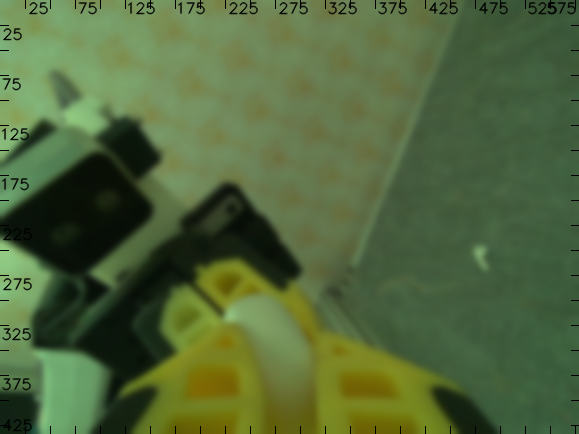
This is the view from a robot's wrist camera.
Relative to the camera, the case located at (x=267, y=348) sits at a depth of three inches.
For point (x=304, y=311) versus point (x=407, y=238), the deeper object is point (x=407, y=238).
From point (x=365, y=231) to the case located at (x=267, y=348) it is thirty inches.
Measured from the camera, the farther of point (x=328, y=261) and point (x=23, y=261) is point (x=328, y=261).
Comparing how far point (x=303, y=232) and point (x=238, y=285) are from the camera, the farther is point (x=303, y=232).
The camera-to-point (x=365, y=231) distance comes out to thirty-two inches.
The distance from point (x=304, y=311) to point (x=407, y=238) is twenty inches.
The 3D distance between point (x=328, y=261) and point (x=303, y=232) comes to four inches.
